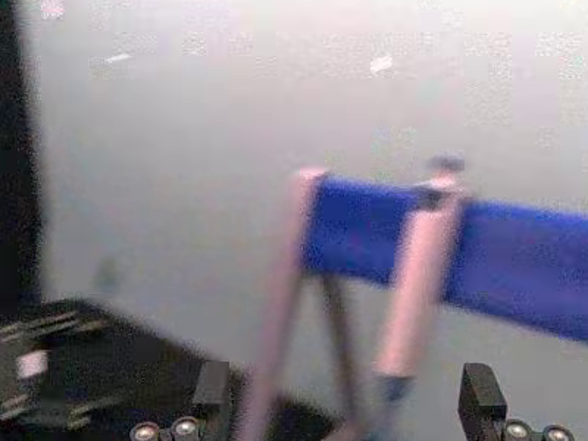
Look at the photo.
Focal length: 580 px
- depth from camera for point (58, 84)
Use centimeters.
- 92.7cm
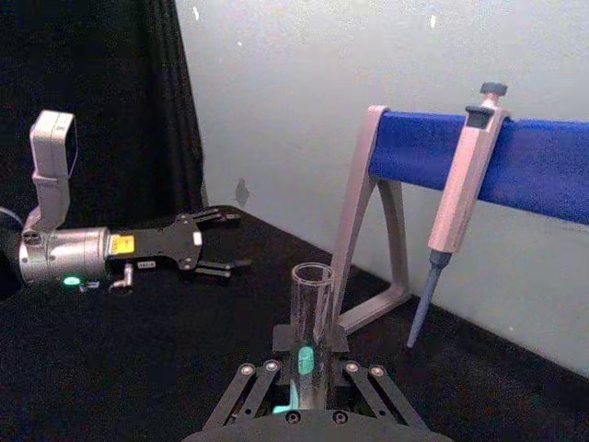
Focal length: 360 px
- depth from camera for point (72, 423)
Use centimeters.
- 34.0cm
